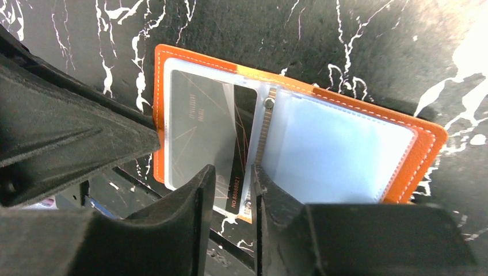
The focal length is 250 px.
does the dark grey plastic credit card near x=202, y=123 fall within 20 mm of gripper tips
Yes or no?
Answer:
No.
